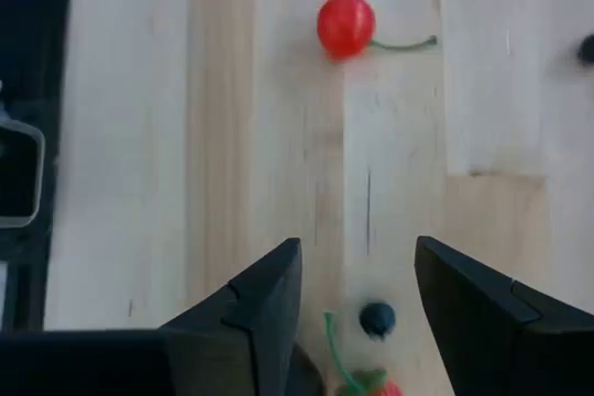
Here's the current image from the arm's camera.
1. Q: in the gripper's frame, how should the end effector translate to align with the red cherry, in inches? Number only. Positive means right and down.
[-0.2, -2.8]
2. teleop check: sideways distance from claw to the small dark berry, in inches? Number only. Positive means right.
0.3
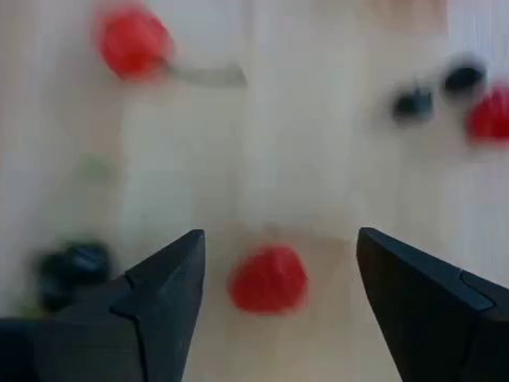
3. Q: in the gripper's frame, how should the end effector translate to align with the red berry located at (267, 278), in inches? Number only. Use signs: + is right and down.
[-0.3, 0.6]
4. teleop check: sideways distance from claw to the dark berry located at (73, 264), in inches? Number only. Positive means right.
-2.7
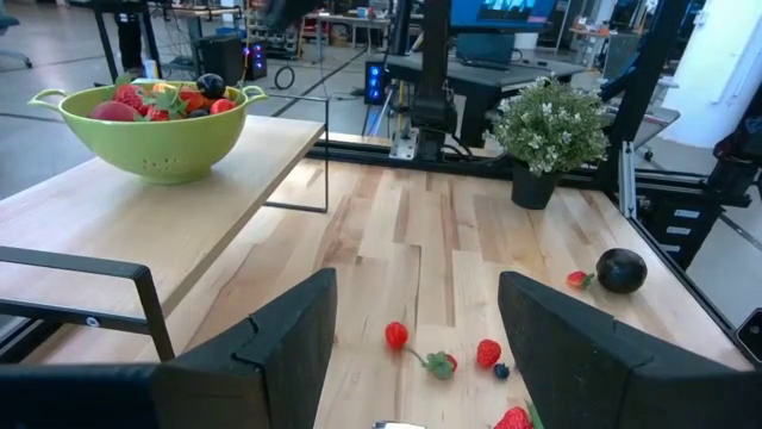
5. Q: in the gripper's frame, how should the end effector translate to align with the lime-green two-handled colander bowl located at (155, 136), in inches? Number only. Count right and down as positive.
[-7.4, -0.5]
